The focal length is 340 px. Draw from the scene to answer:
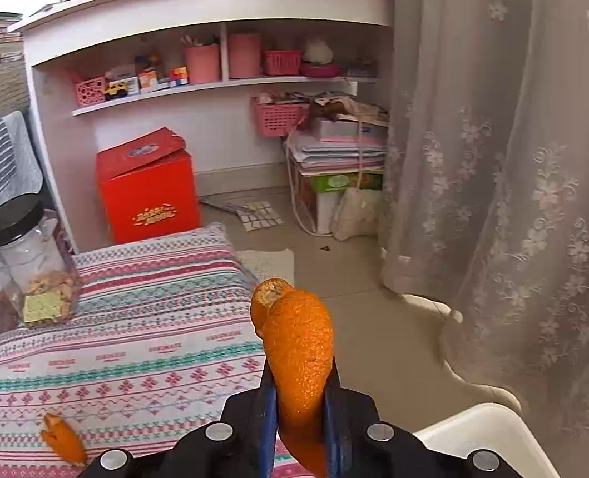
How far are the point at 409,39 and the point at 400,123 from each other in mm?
201

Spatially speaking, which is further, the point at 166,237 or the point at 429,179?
the point at 429,179

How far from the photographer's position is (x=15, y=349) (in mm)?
336

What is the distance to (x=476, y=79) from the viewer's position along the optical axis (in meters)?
0.488

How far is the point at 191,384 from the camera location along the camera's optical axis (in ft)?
1.050

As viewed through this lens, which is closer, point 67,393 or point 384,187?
point 67,393

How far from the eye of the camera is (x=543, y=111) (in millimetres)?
323

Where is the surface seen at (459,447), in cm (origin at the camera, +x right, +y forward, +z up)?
(18.4, 29.6, -22.6)

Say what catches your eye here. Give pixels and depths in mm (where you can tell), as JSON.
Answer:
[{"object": "lace curtain", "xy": [580, 198]}, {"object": "red box", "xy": [147, 192], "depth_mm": 836}, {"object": "white bin", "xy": [514, 448], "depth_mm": 257}]

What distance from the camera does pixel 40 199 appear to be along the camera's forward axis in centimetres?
34.0

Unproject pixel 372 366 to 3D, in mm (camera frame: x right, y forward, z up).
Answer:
(158, 642, -253)

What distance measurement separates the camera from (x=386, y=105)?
0.999 metres

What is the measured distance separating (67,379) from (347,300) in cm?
63.2

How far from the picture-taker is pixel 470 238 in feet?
2.089

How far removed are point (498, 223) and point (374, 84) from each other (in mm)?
787

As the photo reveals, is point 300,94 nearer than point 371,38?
No

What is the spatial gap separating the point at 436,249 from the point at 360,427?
2.210ft

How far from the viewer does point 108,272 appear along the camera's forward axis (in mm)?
472
